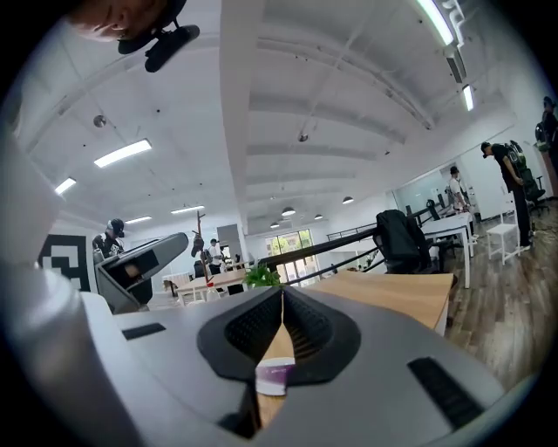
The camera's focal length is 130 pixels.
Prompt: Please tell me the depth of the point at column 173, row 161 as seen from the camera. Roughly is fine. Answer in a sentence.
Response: The estimated depth of the point at column 173, row 161 from the camera is 282 cm.

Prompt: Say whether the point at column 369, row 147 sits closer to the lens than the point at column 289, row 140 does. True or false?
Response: false

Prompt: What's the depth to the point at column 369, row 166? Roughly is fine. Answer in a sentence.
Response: The estimated depth of the point at column 369, row 166 from the camera is 522 cm.

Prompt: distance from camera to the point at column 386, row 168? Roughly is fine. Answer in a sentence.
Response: In this image, the depth of the point at column 386, row 168 is roughly 476 cm.

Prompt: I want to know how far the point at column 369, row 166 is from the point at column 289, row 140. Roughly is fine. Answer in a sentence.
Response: A straight line from the point at column 369, row 166 to the point at column 289, row 140 would be 427 cm long.

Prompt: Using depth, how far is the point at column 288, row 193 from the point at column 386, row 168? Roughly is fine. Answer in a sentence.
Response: The point at column 386, row 168 lies at a distance from the point at column 288, row 193 of about 470 cm.

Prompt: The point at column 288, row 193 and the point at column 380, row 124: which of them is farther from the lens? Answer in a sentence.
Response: In this photo, of the point at column 288, row 193 and the point at column 380, row 124, the more distant one is the point at column 288, row 193.

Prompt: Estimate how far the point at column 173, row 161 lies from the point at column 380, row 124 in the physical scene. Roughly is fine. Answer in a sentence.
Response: Measured in 3D, the distance from the point at column 380, row 124 to the point at column 173, row 161 is 603 cm.

